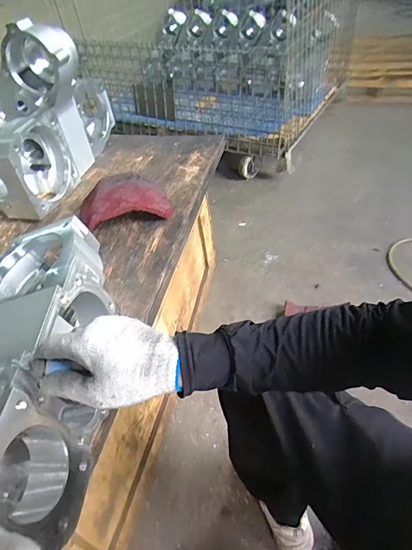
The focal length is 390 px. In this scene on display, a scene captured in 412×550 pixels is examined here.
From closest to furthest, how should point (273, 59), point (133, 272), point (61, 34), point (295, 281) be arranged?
1. point (133, 272)
2. point (61, 34)
3. point (295, 281)
4. point (273, 59)

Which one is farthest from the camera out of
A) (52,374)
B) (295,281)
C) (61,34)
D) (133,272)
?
(295,281)

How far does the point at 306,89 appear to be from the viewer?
2.03 meters

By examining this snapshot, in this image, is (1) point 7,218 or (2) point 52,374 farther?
(1) point 7,218

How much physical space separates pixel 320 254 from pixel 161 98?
114.0 cm

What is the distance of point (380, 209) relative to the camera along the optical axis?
1591mm

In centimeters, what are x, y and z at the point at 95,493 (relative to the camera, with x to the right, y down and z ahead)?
(-21.2, 41.7, 72.5)

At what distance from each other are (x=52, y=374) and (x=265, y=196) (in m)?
1.61

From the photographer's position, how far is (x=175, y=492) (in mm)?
927

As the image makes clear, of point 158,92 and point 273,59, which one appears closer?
point 273,59

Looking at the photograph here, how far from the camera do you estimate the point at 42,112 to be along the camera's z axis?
2.964 feet

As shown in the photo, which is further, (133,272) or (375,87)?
(375,87)

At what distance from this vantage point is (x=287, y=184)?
1858 millimetres

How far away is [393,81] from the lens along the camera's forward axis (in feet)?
7.90

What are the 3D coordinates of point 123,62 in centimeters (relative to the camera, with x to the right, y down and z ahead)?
(-41.5, -106.2, 203.7)

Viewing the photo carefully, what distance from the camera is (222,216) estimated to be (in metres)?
1.75

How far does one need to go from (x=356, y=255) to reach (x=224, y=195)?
0.68 meters

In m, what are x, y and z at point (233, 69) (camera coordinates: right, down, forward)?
(0.131, -0.967, 1.905)

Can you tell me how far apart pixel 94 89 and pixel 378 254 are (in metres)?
1.08

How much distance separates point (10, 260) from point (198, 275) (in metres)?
0.77

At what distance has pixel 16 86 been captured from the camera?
3.016 feet

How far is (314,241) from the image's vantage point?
1563 mm

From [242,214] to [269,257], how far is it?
369mm
